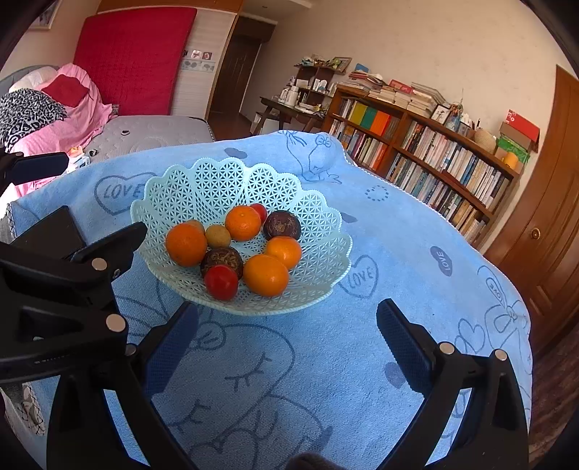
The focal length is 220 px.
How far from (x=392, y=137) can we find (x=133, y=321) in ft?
5.50

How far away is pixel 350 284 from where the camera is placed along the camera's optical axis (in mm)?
248

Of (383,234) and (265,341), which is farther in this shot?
(383,234)

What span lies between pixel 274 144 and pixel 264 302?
11.22 inches

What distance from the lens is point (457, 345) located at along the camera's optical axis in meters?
0.21

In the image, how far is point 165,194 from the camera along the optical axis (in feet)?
0.70

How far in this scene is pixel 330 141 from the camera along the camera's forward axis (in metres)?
0.43

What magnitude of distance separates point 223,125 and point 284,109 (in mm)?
1760

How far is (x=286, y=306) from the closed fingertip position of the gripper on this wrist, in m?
0.03

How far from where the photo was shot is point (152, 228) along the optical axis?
0.589ft

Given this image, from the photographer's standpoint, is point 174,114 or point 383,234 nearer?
point 383,234

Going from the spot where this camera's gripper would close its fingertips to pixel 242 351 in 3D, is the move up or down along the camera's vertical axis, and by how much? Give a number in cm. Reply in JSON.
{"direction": "down", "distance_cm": 5.1}

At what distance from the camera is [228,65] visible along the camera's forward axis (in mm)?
3936

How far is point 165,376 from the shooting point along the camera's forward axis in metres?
0.06

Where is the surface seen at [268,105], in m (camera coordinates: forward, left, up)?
(2.367, 0.232, 1.629)

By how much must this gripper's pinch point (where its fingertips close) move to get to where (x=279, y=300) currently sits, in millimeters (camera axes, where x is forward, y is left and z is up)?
(54, 8, -16)

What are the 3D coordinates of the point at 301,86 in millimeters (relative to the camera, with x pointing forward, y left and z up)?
(2228, -172, 1821)

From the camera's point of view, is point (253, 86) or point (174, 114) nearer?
point (174, 114)

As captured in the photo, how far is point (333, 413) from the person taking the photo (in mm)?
131

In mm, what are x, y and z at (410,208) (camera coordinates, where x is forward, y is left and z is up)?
(451, -281, 68)

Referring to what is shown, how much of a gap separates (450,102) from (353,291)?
1592mm

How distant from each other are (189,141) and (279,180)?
4.634 ft

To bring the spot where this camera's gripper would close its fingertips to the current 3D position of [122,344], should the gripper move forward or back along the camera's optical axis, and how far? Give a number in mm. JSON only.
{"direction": "back", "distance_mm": 76}

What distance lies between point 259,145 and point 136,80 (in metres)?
3.17

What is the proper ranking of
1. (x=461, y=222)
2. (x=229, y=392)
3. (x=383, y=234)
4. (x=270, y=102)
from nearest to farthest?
(x=229, y=392) → (x=383, y=234) → (x=461, y=222) → (x=270, y=102)

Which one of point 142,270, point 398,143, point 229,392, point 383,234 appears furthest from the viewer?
point 398,143

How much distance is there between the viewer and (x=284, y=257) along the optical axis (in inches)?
8.26
